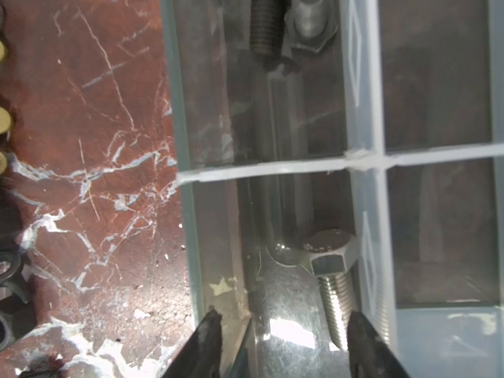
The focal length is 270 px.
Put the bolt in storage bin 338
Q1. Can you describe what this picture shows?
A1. A gripper's dark fingertips reach toward a silver hex-head bolt in a clear plastic box with compartments, which sits on a reddish-brown marbled surface with pale veins.

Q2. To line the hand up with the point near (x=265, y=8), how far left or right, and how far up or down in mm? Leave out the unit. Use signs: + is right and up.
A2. [-5, 94]

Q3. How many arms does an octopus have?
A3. An octopus has eight arms.

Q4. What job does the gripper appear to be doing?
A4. Picking up or sorting bolts

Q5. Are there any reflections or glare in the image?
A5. Yes, there are bright reflections on the clear plastic near the bottom.

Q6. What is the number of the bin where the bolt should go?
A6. Bin 338

